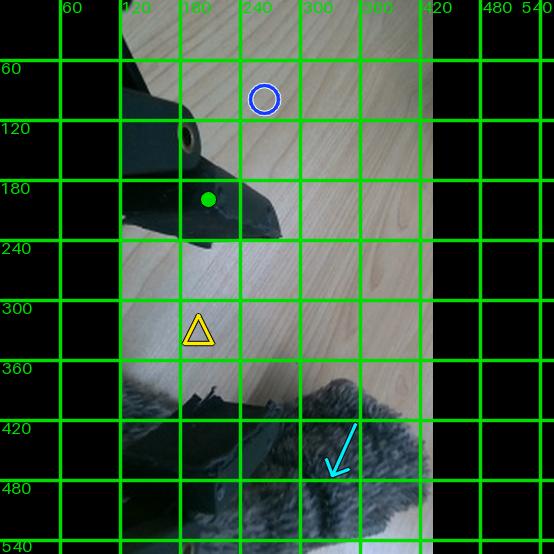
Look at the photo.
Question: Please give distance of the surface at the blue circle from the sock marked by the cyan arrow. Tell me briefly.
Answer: approx 7 inches

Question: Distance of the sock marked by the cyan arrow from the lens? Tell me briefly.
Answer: About 5 inches.

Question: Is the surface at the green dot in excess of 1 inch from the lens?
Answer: yes

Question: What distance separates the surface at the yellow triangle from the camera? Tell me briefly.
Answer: 7 inches.

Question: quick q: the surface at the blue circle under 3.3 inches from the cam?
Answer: no

